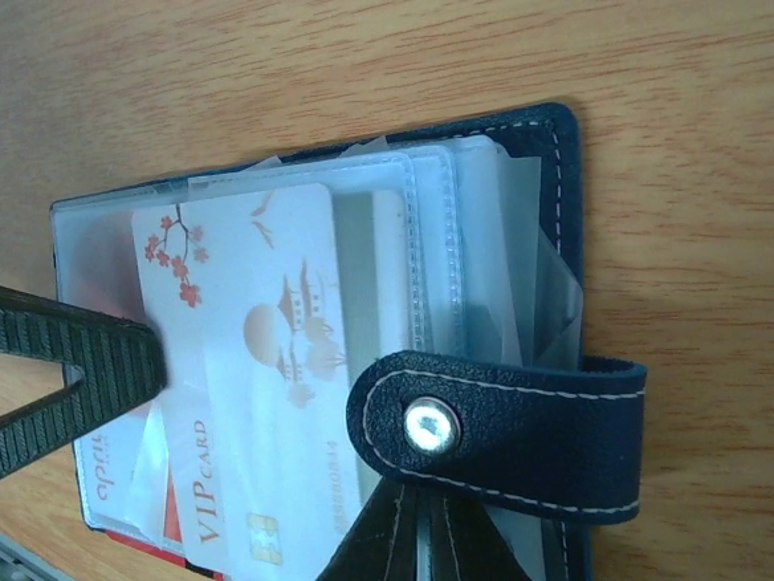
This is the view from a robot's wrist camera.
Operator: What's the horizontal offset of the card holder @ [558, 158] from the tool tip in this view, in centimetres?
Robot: right: 2.1
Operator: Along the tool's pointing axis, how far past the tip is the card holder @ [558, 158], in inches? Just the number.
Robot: 0.5
